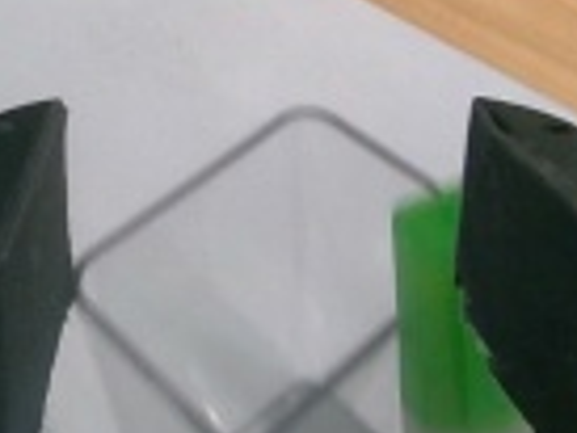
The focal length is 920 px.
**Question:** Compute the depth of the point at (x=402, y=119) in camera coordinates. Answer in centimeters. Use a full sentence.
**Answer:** The z-distance from the camera to the point at (x=402, y=119) is 32 cm.

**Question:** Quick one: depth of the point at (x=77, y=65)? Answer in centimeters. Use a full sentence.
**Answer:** Seen from the camera, the point at (x=77, y=65) lies at a depth of 34 cm.

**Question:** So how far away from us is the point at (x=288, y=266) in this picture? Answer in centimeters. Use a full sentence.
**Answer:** The estimated depth of the point at (x=288, y=266) from the camera is 22 cm.

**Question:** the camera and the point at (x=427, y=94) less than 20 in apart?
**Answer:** Yes.

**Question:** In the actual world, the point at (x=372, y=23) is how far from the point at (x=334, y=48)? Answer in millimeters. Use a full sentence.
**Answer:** The distance separating the point at (x=372, y=23) and the point at (x=334, y=48) is roughly 21 mm.

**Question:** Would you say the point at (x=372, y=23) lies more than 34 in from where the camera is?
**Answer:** No.

